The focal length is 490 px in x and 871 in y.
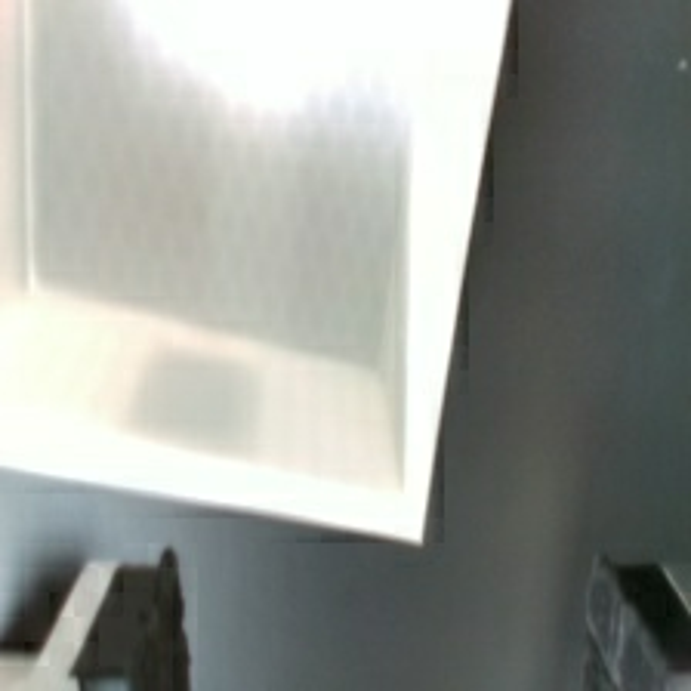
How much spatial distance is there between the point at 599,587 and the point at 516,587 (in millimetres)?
95

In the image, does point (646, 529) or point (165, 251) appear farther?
point (646, 529)

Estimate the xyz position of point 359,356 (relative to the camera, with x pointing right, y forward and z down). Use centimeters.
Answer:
(0.3, 14.0, 0.3)

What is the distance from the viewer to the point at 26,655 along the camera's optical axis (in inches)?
6.20

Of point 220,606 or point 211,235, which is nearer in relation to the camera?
point 211,235

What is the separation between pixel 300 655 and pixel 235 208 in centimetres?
9.0

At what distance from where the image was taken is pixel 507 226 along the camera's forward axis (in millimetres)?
141

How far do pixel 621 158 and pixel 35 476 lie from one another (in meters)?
0.18

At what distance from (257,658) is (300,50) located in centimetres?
11.3

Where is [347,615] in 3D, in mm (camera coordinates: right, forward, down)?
(-1, 166, 53)

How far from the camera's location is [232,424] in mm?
113

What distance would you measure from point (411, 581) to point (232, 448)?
3.22 inches

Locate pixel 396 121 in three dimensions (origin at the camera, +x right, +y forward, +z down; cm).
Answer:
(1.2, 12.9, -3.3)

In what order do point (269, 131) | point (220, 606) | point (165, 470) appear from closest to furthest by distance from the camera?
point (165, 470) < point (269, 131) < point (220, 606)

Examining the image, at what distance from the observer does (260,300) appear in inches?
5.35

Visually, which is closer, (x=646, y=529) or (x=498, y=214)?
(x=498, y=214)

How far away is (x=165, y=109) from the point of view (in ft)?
0.41

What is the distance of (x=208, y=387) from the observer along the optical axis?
12.1 centimetres

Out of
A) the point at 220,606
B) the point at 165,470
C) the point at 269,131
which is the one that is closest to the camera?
the point at 165,470

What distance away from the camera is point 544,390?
15.4 cm

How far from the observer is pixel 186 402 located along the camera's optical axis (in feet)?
0.38

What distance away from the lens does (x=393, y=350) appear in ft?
0.44
